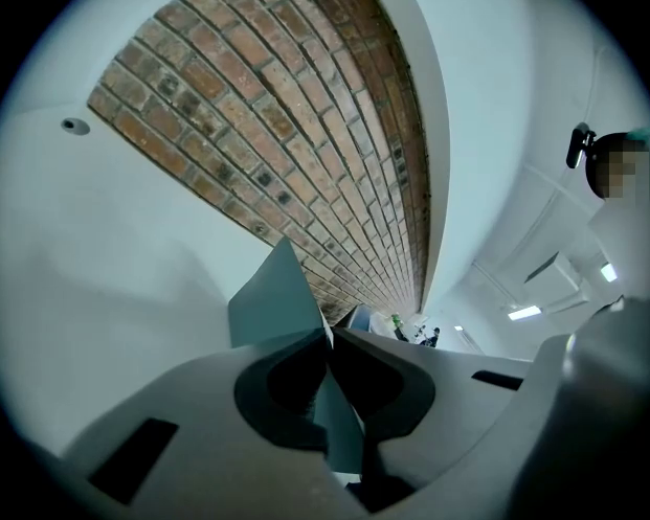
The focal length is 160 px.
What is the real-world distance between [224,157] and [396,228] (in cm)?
80.2

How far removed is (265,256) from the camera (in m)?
0.456

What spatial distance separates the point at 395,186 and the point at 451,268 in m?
1.763

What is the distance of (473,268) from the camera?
2.932 meters

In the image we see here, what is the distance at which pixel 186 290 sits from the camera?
0.593 feet

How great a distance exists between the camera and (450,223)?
0.735 meters

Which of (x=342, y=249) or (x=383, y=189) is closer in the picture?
(x=383, y=189)

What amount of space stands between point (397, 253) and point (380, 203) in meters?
0.500

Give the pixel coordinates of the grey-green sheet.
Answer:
(271, 298)

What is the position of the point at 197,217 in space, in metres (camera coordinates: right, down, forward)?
(-0.282, -0.092, 0.288)

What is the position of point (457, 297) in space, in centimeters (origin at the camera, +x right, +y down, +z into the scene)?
(387.5, 115.0, 376.9)

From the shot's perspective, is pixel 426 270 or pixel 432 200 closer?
pixel 432 200

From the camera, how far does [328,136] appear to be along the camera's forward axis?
362 millimetres

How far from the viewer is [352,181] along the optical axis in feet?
1.619

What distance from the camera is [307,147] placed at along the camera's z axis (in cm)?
36.2

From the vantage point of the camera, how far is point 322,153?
39.1 centimetres

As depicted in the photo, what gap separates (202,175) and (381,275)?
1137mm

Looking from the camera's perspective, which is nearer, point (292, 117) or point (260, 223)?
point (292, 117)
